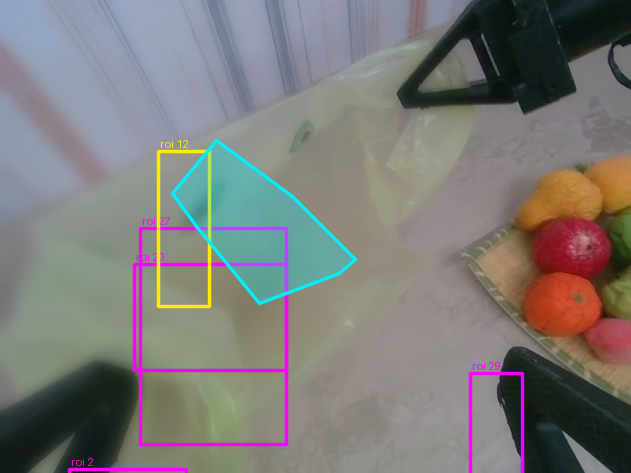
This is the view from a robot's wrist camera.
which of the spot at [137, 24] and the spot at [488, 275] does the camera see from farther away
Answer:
spot at [137, 24]
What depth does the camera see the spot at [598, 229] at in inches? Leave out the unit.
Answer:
14.7
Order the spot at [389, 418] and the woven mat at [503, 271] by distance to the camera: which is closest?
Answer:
spot at [389, 418]
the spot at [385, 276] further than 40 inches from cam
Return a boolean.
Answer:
False
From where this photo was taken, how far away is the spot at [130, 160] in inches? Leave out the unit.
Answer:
24.1
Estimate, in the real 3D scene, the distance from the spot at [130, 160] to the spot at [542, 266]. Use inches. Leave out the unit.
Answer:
23.4
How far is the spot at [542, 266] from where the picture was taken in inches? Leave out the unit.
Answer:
15.8
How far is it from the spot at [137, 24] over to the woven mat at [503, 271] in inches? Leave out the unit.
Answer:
21.2
